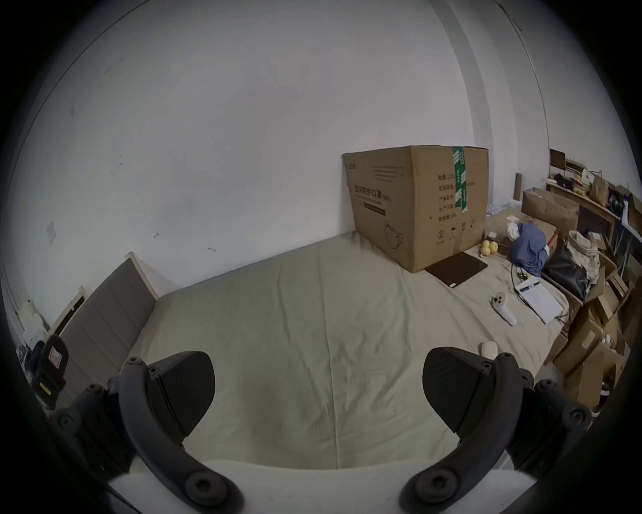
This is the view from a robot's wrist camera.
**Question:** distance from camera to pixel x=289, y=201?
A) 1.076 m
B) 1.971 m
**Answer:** A) 1.076 m

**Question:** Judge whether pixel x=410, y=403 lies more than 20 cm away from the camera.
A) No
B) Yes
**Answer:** B) Yes

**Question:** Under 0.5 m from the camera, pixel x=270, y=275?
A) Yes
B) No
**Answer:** B) No

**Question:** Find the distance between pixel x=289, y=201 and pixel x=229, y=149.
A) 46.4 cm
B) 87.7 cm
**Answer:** A) 46.4 cm

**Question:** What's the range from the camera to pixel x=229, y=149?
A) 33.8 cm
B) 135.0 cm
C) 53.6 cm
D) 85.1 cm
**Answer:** D) 85.1 cm

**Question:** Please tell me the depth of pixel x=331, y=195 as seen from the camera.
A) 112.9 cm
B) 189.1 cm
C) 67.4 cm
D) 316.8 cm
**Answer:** A) 112.9 cm

